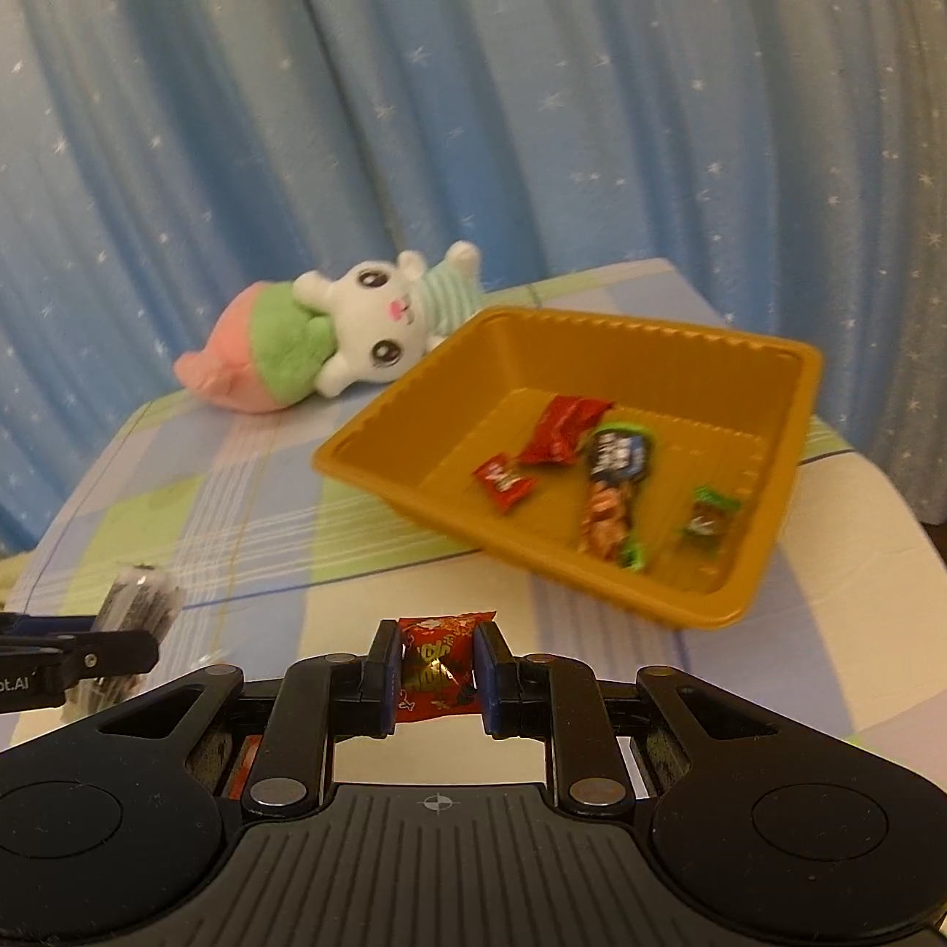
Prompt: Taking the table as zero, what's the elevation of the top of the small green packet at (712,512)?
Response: about 0.021 m

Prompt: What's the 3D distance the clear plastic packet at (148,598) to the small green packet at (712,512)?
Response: about 0.293 m

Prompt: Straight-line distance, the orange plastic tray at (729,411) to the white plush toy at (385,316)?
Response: about 0.313 m

